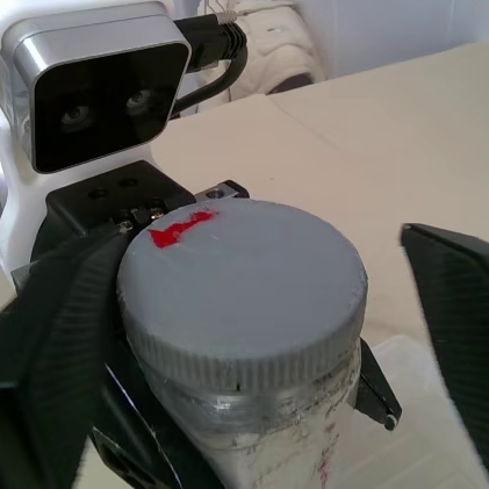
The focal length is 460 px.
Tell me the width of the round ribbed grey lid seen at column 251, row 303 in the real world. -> 4.5 centimeters
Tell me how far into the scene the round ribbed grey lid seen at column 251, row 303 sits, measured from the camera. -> 8.1 centimeters
